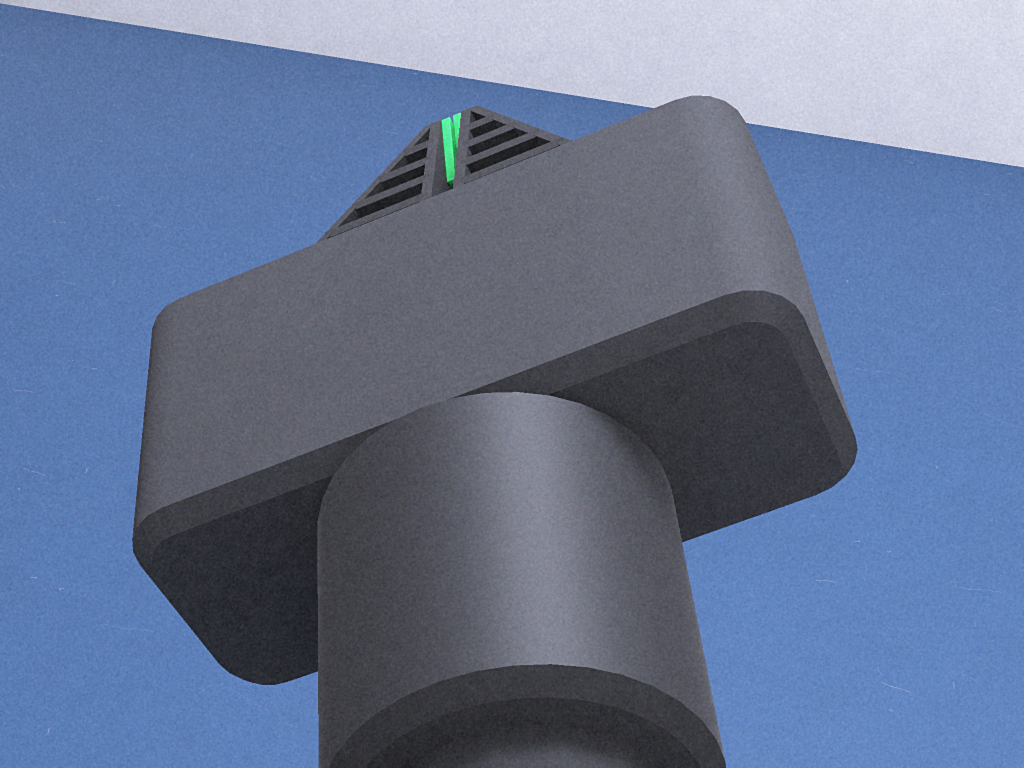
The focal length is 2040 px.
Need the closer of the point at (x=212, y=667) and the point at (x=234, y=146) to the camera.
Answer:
The point at (x=212, y=667).
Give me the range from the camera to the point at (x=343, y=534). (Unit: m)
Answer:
0.30 m.
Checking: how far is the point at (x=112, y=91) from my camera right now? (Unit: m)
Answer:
2.63 m.
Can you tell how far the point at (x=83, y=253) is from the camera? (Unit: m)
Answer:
2.26 m.
